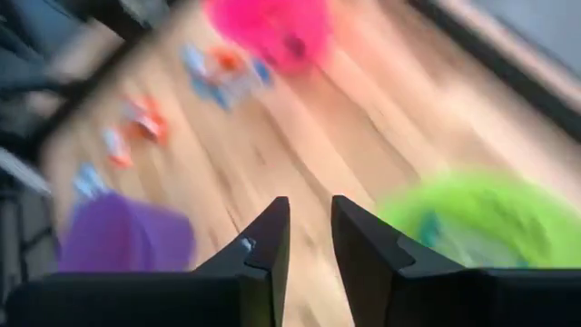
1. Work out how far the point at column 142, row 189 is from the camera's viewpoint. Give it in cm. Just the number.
50.7
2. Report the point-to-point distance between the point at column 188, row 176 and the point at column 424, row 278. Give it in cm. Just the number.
45.7
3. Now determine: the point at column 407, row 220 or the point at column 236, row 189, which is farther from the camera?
point at column 236, row 189
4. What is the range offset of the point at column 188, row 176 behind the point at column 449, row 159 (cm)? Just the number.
15.0
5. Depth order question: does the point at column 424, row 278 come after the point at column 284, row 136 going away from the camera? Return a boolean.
False
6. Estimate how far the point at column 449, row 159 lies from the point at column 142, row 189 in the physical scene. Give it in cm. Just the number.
47.0
